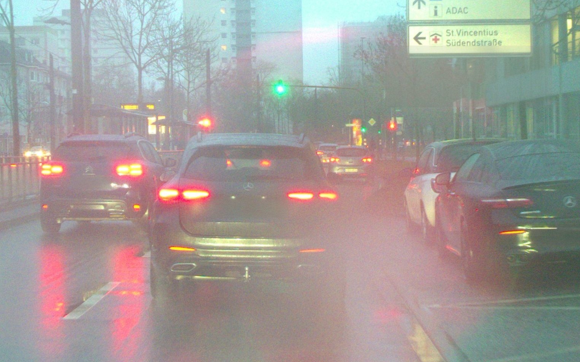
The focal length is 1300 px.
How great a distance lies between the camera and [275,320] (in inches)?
444

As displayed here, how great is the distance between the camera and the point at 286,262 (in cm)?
1133

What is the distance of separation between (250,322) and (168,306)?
723 mm

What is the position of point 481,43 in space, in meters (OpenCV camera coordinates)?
(4.15, -2.98, 28.27)

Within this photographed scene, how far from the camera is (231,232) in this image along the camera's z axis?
1132 cm

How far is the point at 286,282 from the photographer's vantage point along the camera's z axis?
1132cm

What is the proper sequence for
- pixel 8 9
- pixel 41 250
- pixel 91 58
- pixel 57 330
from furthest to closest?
pixel 91 58
pixel 8 9
pixel 41 250
pixel 57 330

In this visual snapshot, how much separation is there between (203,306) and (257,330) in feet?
1.70

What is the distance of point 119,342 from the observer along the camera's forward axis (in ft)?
36.4

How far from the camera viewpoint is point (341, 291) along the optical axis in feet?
37.0

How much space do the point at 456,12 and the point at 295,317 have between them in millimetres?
17945

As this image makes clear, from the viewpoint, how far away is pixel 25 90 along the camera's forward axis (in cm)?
3043

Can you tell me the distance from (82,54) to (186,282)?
26064 millimetres

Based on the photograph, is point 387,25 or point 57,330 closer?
point 57,330

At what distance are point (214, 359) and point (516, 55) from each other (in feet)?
60.5

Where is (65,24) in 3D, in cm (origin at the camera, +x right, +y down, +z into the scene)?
(-631, -437, 3648)

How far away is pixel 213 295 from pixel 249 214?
0.77 meters

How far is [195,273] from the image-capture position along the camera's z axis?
11301 millimetres

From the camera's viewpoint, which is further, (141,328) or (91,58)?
(91,58)

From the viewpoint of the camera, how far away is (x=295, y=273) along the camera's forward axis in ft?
37.0

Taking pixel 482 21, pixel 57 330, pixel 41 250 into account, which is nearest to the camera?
pixel 57 330

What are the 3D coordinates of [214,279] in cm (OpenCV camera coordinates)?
(-66, 86, 1134)

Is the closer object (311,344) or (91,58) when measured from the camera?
(311,344)
